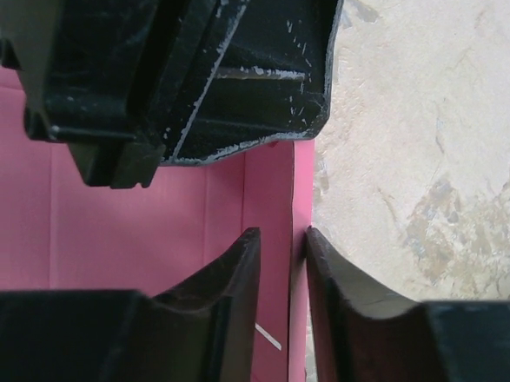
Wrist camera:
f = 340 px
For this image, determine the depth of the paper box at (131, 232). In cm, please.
18.2 cm
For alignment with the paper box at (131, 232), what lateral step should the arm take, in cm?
8.1 cm left
